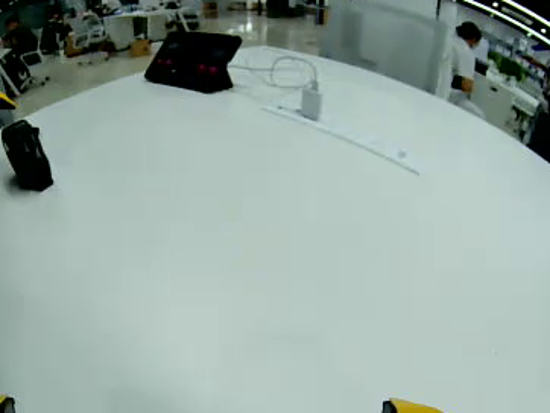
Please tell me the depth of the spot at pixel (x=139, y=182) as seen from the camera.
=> 355 mm
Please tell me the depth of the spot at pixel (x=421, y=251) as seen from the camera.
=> 320 mm
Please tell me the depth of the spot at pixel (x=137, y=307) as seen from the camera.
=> 228 mm
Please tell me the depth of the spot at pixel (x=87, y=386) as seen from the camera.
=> 169 mm
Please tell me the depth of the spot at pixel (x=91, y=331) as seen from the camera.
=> 203 mm
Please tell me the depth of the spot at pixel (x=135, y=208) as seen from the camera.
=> 320 mm
